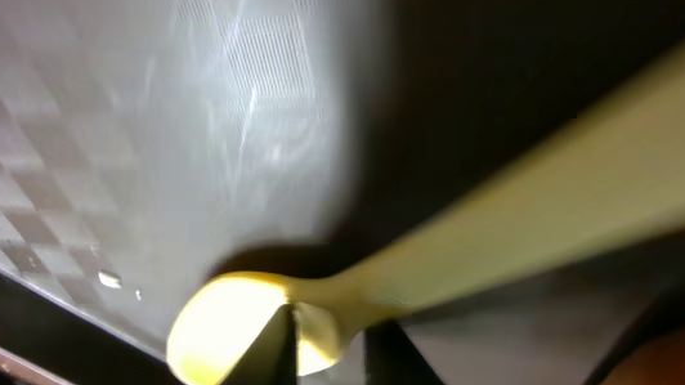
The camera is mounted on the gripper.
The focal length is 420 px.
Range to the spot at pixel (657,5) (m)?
Maybe 0.050 m.
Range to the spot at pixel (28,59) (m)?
Maybe 0.072 m.
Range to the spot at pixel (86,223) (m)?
Maybe 0.098 m.
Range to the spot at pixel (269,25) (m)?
Maybe 0.060 m.
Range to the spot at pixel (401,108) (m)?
Maybe 0.065 m.
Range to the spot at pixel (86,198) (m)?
Maybe 0.092 m.
